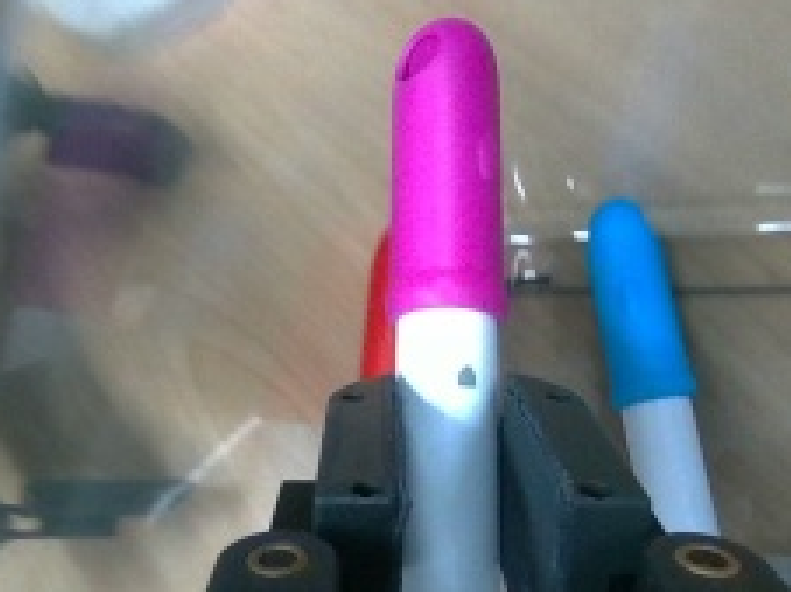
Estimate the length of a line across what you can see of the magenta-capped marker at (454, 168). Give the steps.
Real span ~ 1.5 cm
Endpoints: (397, 168), (498, 168)
Span in the image = 498 - 397 = 101 px
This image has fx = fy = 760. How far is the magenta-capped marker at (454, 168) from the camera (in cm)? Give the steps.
Depth = focal length * real span / span in the image = 760 * 1.5 / 101 = 11.3 cm
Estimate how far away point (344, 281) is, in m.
0.21
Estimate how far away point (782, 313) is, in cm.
17.2
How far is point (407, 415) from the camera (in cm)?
10.2
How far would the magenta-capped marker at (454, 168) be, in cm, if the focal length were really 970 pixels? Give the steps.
Depth = focal length * real span / span in the image = 970 * 1.5 / 101 = 14.4 cm
